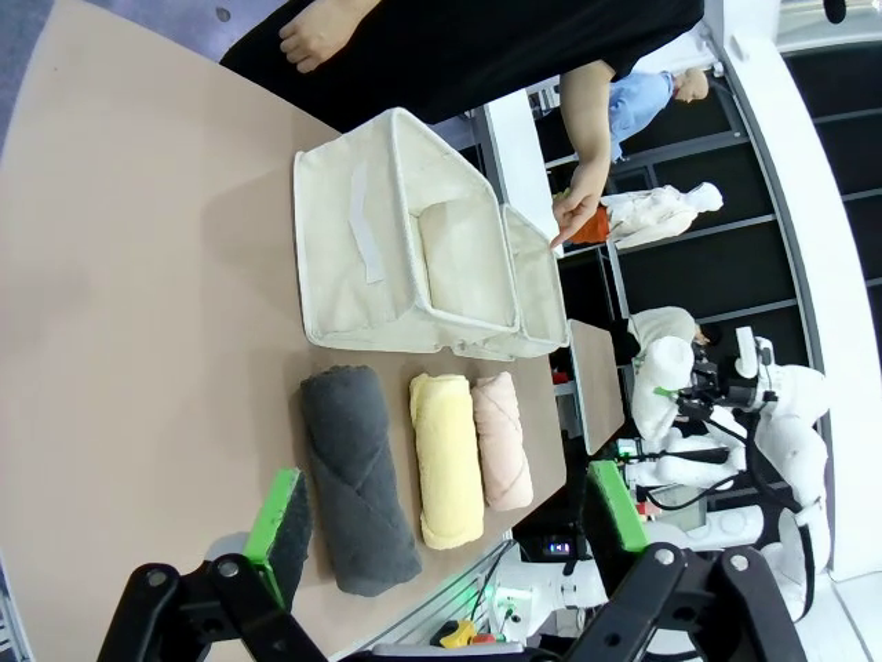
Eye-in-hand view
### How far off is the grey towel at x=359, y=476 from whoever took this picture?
16.5 in

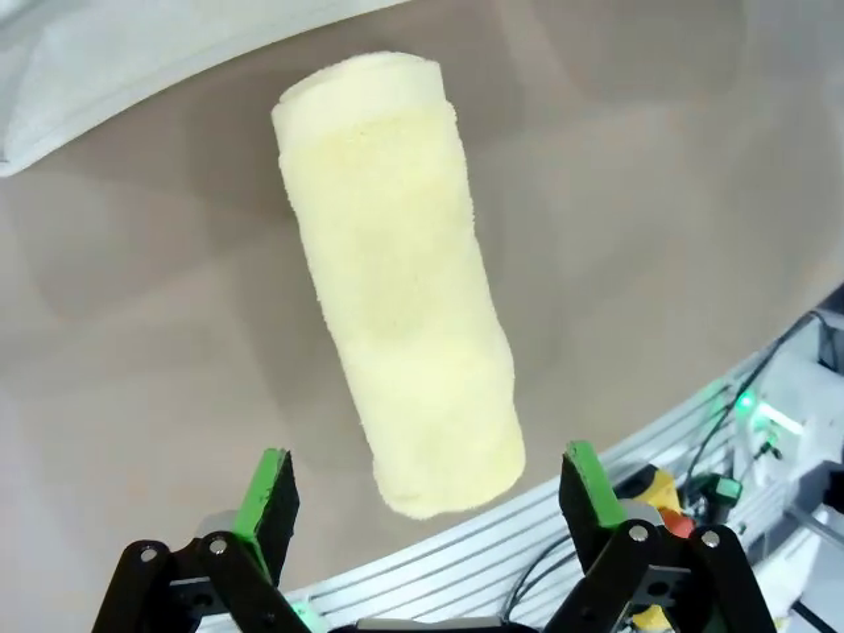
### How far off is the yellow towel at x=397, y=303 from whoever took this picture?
7.5 in

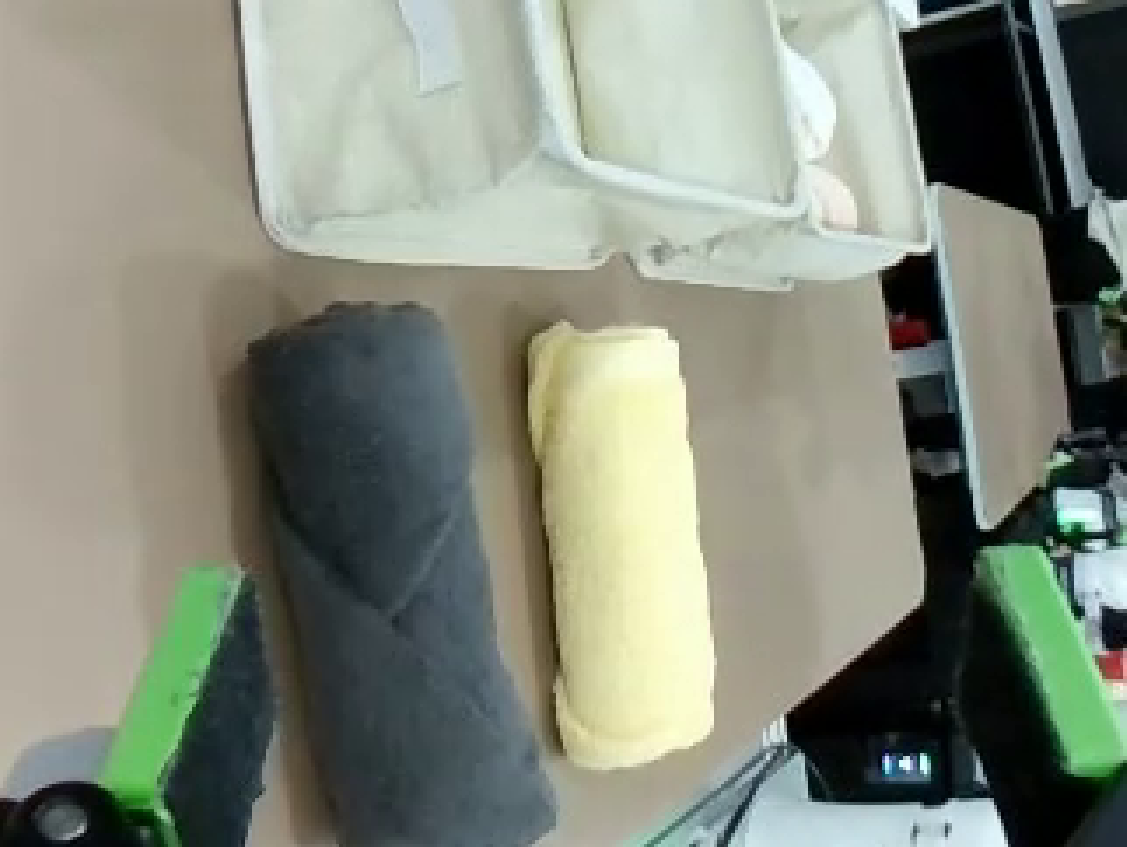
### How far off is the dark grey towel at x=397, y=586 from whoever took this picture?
16.5 in

